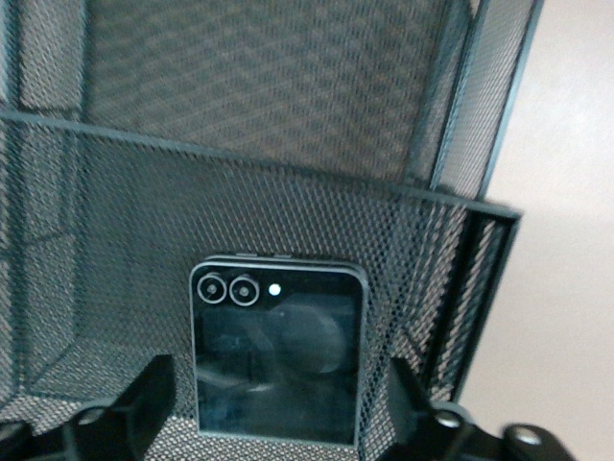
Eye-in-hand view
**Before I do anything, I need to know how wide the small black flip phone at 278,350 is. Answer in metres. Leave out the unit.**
0.072

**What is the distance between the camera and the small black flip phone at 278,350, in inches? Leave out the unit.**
6.3

